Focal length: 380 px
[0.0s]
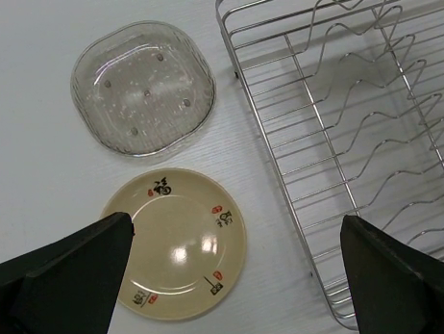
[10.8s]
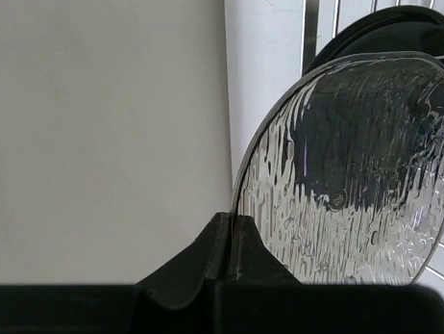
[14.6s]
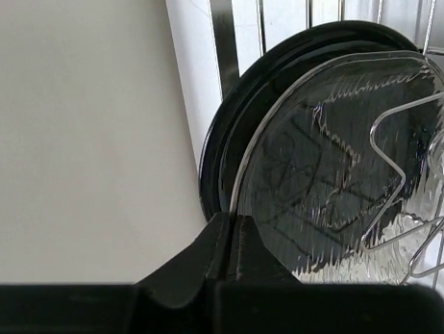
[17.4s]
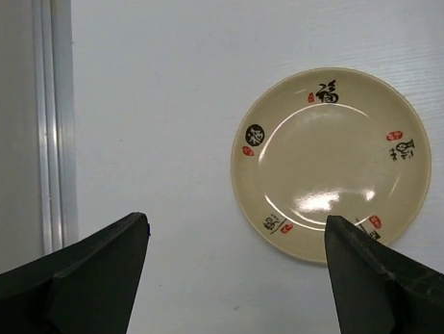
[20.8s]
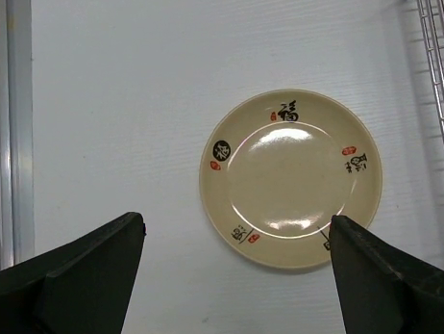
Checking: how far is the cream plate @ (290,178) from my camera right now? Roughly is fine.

Around 324 mm.

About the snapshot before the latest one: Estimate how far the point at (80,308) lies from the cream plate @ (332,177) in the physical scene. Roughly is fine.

Looks like 238 mm.

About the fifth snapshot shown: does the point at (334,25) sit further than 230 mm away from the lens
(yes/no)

yes

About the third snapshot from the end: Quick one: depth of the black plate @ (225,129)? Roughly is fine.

It's roughly 169 mm from the lens.

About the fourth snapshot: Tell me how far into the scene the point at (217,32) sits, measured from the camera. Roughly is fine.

Close to 343 mm.

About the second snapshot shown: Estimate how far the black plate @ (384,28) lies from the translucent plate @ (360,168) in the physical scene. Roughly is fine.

Looks like 104 mm.

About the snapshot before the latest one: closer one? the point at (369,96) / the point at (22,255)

The nearer one is the point at (369,96).

